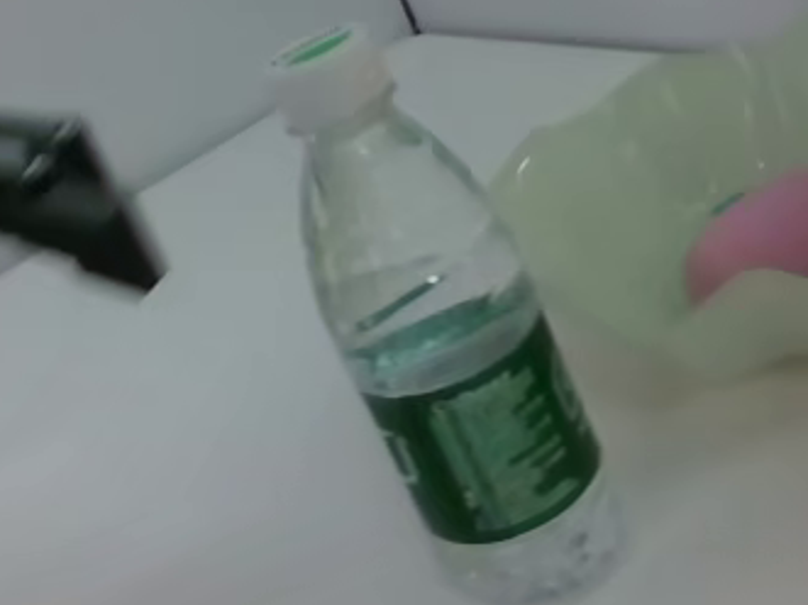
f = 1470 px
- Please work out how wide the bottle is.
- 5.7 centimetres.
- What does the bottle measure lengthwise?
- 17.8 centimetres.
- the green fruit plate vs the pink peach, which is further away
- The green fruit plate.
